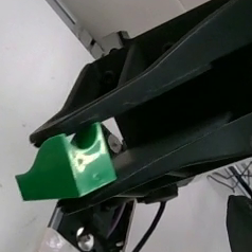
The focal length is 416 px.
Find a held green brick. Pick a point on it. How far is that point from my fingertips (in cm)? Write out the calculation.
Where the fingertips would meet: at (105, 204), depth ≈ 14.9 cm
Held green brick: at (68, 165), depth ≈ 12.1 cm
Ahead = object depth − fingertip depth = 12.1 − 14.9 = -2.8 cm
Right of the fingertips ≈ -1.0 cm
Down from the fingertips ≈ -1.4 cm
Distance = √(ahead² + right² + down²) = √((-2.8)² + (-1.0)² + (-1.4)²) = 3.3 cm
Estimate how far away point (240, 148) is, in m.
0.157
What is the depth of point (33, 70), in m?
0.542
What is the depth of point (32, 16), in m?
0.579
